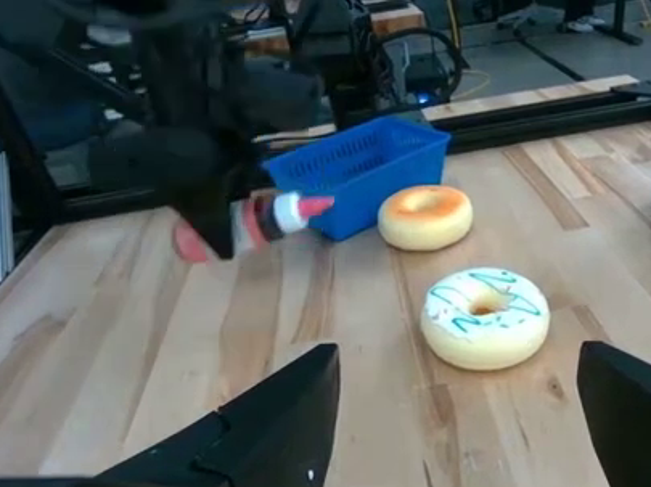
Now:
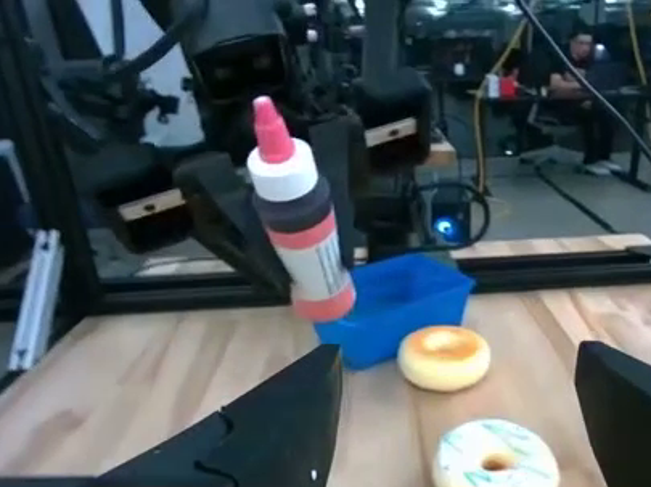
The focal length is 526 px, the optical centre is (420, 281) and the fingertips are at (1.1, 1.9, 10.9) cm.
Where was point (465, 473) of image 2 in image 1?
[453, 320]
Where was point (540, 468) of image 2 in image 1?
[530, 307]
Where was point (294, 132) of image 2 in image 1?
out of view
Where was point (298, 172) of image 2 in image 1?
out of view
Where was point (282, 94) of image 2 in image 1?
out of view
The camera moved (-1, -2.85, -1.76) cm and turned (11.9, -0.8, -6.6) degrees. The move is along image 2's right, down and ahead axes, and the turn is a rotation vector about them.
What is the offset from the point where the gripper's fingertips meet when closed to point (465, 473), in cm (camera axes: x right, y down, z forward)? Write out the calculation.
Match in image 1: (453, 320)
Lens distortion: small
Corrected for the turn = (453, 320) rotated by (-11.9, 0.8, 6.6) degrees = (450, 437)
Disparity in y = 437 - 473 = -36 px
Pixels from centre = 437 - 281 = 156 px
Depth = (focal length * move down - pixels from centre * move ahead) / disparity = (526 * (-2.85) - 156 * (-1.76)) / (-36) = (-1499.1 - (-274.56)) / (-36) = -1224.54 / (-36) = 34.0 cm
Right of the camera = (x - centre x) * depth / focal length = (465 - 420) * 34.0 / 526 = 2.9 cm
Down from the camera = (y - centre y) * depth / focal length = (473 - 281) * 34.0 / 526 = 12.4 cm
From the fingertips = (right, down, depth) - fingertips = (2.9, 12.4, 34.0) - (1.1, 1.9, 10.9) = (1.8, 10.5, 23.1) cm
Would the fingertips close on that exact spot? no
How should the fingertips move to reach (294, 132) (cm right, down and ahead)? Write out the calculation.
Match in image 1: out of view, so can't triangulate
Depth: about 28.3 cm
Right of the camera = (x - centre x) * depth / focal length = (294 - 420) * 28.3 / 526 = -6.8 cm
Down from the camera = (y - centre y) * depth / focal length = (132 - 281) * 28.3 / 526 = -8.0 cm
From the fingertips = (right, down, depth) - fingertips = (-6.8, -8.0, 28.3) - (1.1, 1.9, 10.9) = (-7.9, -9.9, 17.4) cm
Would the fingertips close on that exact spot? no
